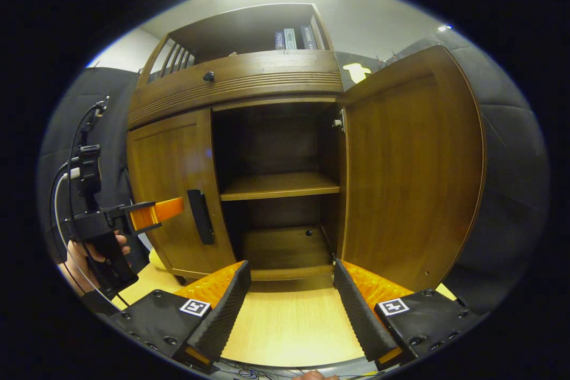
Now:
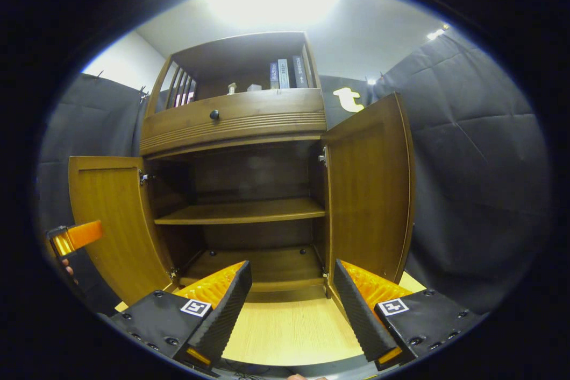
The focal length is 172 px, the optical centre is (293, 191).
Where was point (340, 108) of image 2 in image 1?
[351, 82]
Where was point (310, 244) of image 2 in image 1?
[317, 225]
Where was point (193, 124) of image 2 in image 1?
[185, 88]
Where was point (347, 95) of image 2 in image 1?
[358, 70]
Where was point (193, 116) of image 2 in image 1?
[185, 81]
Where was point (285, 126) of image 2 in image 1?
[293, 86]
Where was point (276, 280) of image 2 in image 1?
[279, 267]
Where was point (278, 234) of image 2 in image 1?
[283, 214]
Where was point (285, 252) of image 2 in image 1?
[290, 233]
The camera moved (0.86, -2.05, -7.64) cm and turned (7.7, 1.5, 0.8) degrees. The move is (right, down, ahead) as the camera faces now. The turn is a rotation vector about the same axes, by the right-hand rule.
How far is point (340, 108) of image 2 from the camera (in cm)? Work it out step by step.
Match in image 1: (351, 82)
Lens distortion: too large to triangulate
Estimated depth: about 100.3 cm
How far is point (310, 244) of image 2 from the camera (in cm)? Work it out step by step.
Match in image 1: (317, 225)
Lens distortion: too large to triangulate
Estimated depth: about 81.1 cm
